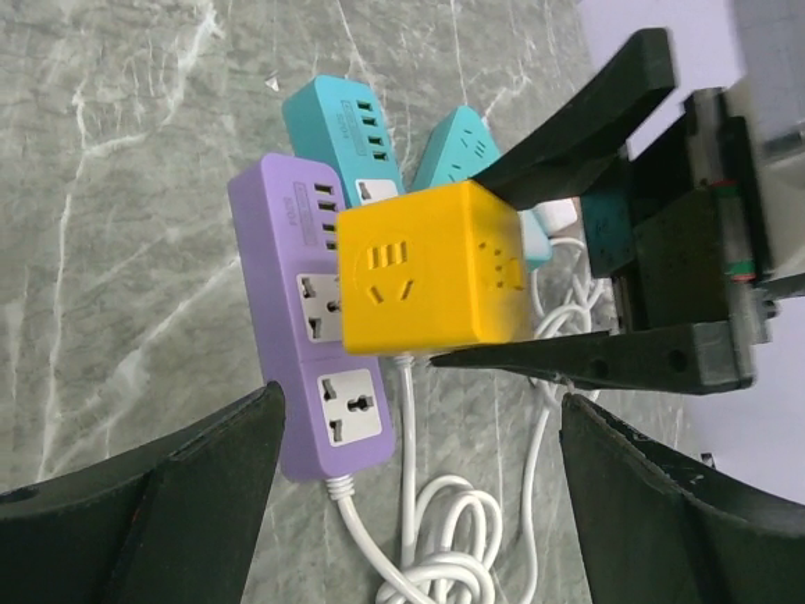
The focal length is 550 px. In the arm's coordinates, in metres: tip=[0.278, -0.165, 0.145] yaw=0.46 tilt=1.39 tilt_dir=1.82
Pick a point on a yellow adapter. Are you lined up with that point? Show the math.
Yellow adapter: at (431, 258)
Spot straight below the gripper: (193, 461)
Offset right in the picture ~ 0.018 m
Offset up in the picture ~ 0.060 m
Picture right, in the arm's axes = (cos(yaw), sin(yaw)) = (cos(0.46), sin(0.46)) = (0.896, 0.444)
Picture up, in the arm's axes = (-sin(yaw), cos(yaw)) = (-0.444, 0.896)
Move = offset right * picture right + offset up * picture up = 0.018 * (0.896, 0.444) + 0.060 * (-0.444, 0.896) = (-0.011, 0.062) m
Goal = tip + move = (0.278, -0.165) + (-0.011, 0.062) = (0.267, -0.103) m
Length of the move = sqrt((-0.011)**2 + 0.062**2) = 0.063 m
Lined up (within 0.02 m)? 0.063 >= 0.02, so no
